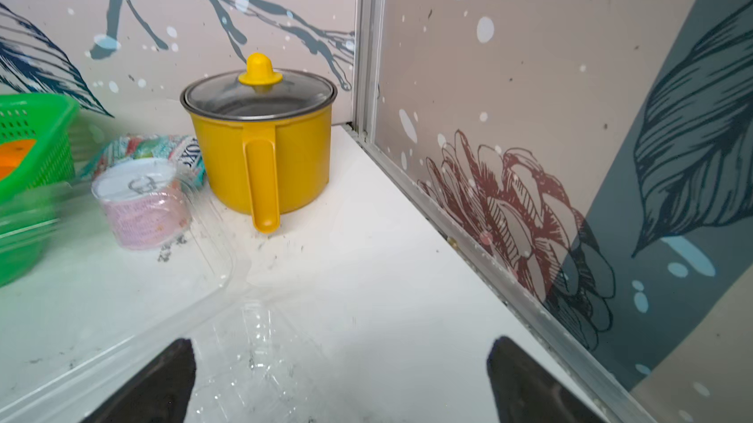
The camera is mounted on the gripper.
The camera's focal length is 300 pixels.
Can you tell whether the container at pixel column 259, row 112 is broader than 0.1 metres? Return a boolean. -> True
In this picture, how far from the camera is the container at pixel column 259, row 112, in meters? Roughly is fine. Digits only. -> 0.29
